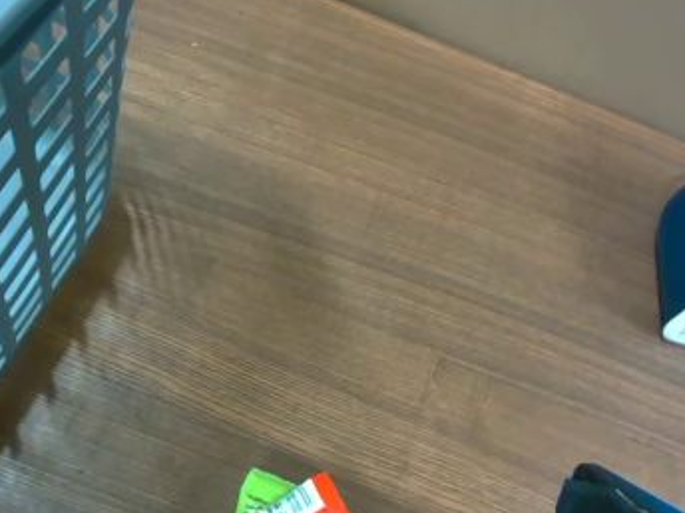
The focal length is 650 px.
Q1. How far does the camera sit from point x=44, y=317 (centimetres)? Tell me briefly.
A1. Approximately 38.4 cm.

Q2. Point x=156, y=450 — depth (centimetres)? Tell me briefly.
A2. 36.8 cm.

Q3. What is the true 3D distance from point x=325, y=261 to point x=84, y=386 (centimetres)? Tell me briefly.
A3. 18.3 cm

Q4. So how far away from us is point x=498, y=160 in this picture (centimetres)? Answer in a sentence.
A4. Its depth is about 54.2 cm.

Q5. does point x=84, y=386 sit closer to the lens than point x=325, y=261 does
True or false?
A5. true

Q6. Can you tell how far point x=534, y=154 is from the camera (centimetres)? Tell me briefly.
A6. Roughly 55.5 cm.

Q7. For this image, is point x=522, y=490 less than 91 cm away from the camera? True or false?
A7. true

